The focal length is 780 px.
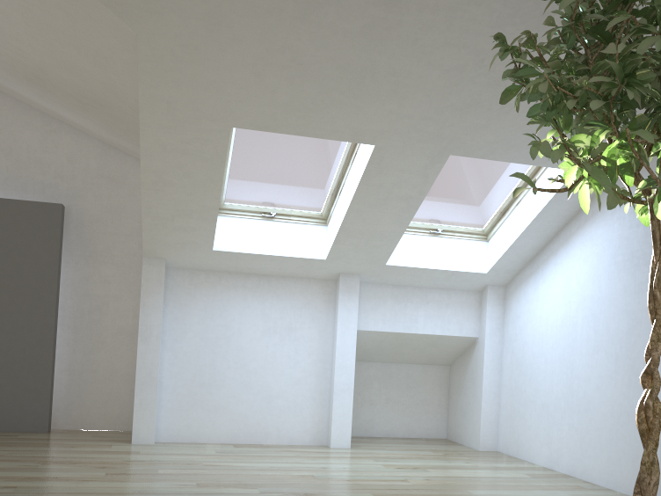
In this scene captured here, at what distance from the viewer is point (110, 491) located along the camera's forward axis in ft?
16.1

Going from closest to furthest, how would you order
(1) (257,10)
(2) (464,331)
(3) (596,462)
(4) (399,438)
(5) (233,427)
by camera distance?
(1) (257,10) < (3) (596,462) < (5) (233,427) < (2) (464,331) < (4) (399,438)

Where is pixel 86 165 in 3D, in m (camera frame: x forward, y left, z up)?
(8.34, 2.49, 0.82)

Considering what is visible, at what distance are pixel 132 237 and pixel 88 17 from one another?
364 centimetres

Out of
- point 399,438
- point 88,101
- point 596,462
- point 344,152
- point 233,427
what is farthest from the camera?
point 399,438

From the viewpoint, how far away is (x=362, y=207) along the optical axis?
6619mm

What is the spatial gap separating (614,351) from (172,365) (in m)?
4.03

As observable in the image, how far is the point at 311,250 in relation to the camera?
7436mm

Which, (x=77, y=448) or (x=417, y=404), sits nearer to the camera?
(x=77, y=448)

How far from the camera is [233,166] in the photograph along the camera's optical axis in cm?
677

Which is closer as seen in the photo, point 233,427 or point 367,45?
point 367,45

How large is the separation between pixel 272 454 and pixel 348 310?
5.33ft

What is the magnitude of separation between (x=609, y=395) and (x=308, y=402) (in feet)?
9.82

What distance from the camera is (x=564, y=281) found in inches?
269

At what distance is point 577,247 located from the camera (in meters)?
6.68

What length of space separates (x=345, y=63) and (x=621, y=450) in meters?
3.47

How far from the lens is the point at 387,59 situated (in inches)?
199

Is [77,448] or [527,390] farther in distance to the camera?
[527,390]

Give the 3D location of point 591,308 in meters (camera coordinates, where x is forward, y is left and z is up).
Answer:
(6.34, -2.17, -0.49)

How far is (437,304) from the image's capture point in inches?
316

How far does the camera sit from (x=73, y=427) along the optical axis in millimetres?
8011

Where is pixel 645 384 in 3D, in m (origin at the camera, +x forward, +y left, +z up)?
(1.72, -0.72, -0.31)

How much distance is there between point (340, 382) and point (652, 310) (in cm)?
599
